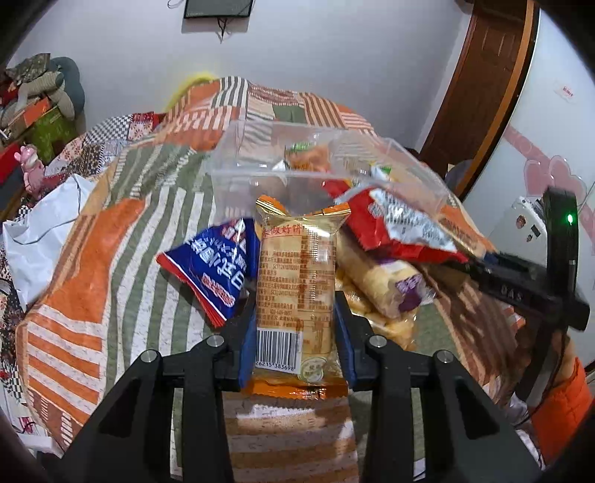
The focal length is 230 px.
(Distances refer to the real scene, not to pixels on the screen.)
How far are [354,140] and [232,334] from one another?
0.32 m

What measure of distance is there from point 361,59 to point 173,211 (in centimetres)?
178.1

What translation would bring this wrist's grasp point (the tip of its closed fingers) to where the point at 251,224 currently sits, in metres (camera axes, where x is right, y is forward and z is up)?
(-0.032, 0.026, 0.045)

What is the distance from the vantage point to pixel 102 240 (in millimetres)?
207

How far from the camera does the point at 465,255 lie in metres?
0.16

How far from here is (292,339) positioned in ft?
0.30

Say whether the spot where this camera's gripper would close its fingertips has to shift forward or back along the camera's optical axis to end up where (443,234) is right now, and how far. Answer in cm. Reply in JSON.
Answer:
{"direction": "forward", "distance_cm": 2.1}

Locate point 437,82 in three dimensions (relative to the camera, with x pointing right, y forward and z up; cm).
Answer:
(134.0, 149.6, 152.0)

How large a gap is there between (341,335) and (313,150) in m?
0.21

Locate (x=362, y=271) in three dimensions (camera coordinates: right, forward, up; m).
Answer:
(0.041, 0.143, -0.020)

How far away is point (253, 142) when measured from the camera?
316mm

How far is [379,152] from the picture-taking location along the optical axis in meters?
0.33

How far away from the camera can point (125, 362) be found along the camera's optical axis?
0.376 ft

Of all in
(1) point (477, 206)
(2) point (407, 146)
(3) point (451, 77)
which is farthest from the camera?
(2) point (407, 146)

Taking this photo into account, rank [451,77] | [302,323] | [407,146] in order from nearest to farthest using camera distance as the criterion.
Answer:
[302,323], [451,77], [407,146]

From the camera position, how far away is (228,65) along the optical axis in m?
1.09

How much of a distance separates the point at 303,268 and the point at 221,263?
68 millimetres

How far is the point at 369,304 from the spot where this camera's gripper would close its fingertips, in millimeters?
48

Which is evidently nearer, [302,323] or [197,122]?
[302,323]

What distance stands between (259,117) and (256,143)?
276mm

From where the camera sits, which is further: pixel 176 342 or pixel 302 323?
pixel 176 342

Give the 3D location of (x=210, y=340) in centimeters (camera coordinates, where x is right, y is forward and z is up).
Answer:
(-3.3, 7.5, -3.8)

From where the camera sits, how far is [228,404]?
110 mm

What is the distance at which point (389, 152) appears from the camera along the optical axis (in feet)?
1.06

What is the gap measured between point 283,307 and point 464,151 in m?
2.22

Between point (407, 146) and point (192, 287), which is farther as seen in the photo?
point (407, 146)

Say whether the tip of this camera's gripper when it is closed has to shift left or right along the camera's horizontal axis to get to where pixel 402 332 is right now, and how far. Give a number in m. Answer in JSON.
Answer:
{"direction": "right", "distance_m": 0.068}
